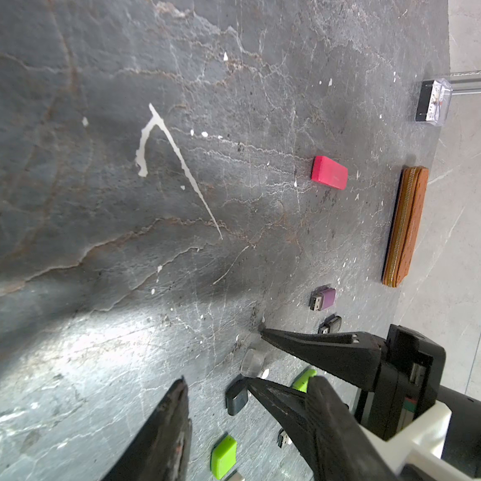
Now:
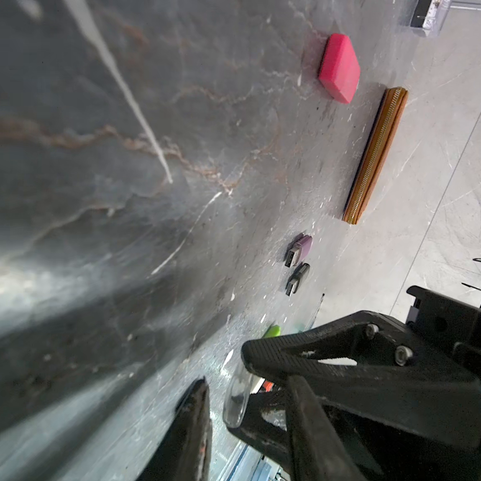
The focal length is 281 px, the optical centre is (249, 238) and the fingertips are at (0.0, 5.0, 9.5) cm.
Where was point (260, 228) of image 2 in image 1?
[280, 273]
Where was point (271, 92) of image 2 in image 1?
[275, 193]
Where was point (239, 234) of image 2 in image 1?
[263, 273]
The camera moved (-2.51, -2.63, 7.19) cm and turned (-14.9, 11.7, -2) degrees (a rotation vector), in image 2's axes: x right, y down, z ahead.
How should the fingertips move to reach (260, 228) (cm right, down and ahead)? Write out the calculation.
In image 1: (280, 273)
Lens distortion: small
Corrected for the turn = (280, 273) rotated by (14.9, -11.7, 2) degrees = (222, 199)
Disparity in x = 222 - 260 = -38 px
Pixels from centre = 222 - 249 = -27 px
Depth = (focal length * move right - pixels from centre * move ahead) / disparity = (281 * (-2.51) - (-27) * 7.19) / (-38) = (-705.31 - (-194.13)) / (-38) = -511.18 / (-38) = 13.5 cm
Right of the camera = (x - centre x) * depth / focal length = (260 - 249) * 13.5 / 281 = 0.5 cm
Down from the camera = (y - centre y) * depth / focal length = (228 - 238) * 13.5 / 281 = -0.5 cm
Offset = (right, down, depth) - fingertips = (0.5, -0.5, 13.5) - (0.0, 5.0, 9.5) = (0.5, -5.5, 4.0) cm
Between the fingers? no
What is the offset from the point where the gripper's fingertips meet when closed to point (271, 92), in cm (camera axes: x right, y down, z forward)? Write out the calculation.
In image 1: (275, 193)
Lens distortion: small
Corrected for the turn = (275, 193) rotated by (14.9, -11.7, 2) degrees = (220, 113)
Disparity in x = 220 - 271 = -51 px
Pixels from centre = 220 - 249 = -29 px
Depth = (focal length * move right - pixels from centre * move ahead) / disparity = (281 * (-2.51) - (-29) * 7.19) / (-51) = (-705.31 - (-208.51)) / (-51) = -496.8 / (-51) = 9.7 cm
Right of the camera ≈ 0.8 cm
Down from the camera ≈ -4.7 cm
Offset = (right, down, depth) - fingertips = (0.8, -4.7, 9.7) - (0.0, 5.0, 9.5) = (0.8, -9.7, 0.2) cm
Between the fingers? no
